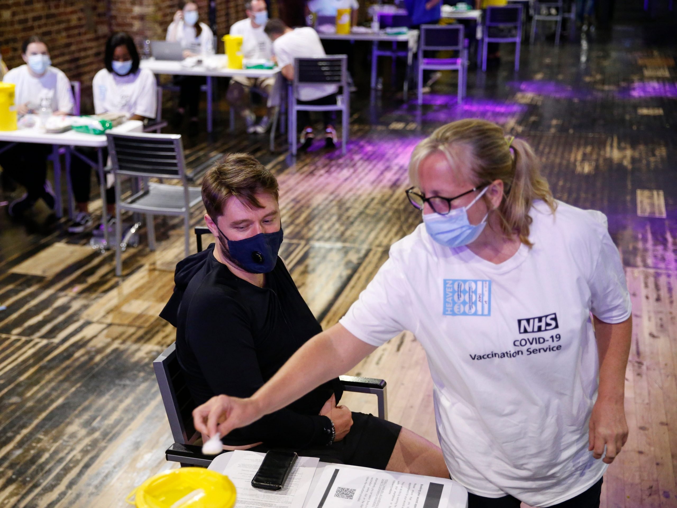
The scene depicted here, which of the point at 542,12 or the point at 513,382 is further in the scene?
the point at 542,12

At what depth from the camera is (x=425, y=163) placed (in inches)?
55.4

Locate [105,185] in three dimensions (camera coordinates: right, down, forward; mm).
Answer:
(-1541, -454, 4691)

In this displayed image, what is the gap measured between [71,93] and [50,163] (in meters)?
1.63

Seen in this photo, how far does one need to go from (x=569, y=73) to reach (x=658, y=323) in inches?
280

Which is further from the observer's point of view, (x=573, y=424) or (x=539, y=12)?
(x=539, y=12)

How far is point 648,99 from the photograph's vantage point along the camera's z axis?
8.43 m

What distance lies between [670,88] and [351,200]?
564cm

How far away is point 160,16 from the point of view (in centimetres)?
854

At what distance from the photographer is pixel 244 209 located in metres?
1.85

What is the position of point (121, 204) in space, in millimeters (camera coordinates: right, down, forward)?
(-1295, -292, 4227)

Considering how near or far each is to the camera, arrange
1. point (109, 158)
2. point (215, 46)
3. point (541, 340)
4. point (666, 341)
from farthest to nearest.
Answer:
point (215, 46) → point (109, 158) → point (666, 341) → point (541, 340)

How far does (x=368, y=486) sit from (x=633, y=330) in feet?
8.42

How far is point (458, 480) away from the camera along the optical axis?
60.9 inches

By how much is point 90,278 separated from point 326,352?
308 cm

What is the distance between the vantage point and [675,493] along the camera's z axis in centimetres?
247

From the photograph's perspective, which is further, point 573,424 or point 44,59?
point 44,59

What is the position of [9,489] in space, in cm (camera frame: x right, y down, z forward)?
(-118, 85, 254)

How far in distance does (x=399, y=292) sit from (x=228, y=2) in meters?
9.55

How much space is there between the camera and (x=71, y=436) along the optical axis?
283 cm

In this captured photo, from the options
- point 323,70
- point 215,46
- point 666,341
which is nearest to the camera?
point 666,341

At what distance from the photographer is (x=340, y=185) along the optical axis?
581cm

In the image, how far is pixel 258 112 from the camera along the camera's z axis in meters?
8.34
